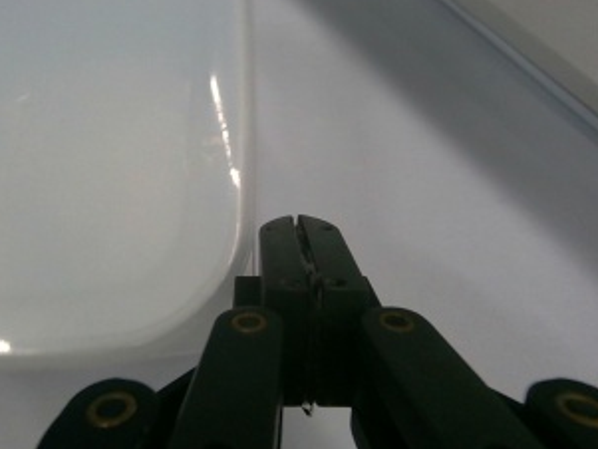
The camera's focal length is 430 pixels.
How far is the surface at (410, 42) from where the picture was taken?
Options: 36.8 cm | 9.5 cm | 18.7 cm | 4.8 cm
18.7 cm
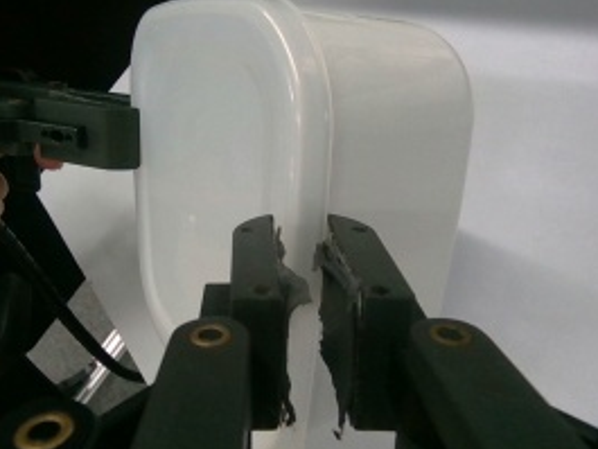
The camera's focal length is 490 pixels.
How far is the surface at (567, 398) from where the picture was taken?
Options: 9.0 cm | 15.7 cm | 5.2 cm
15.7 cm
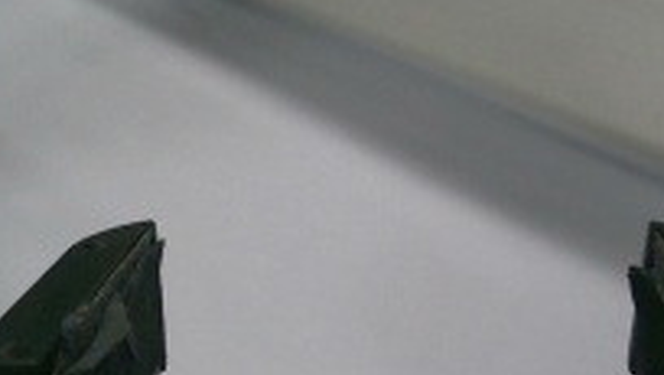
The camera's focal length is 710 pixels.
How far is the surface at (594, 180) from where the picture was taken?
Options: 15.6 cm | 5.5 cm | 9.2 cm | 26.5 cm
26.5 cm
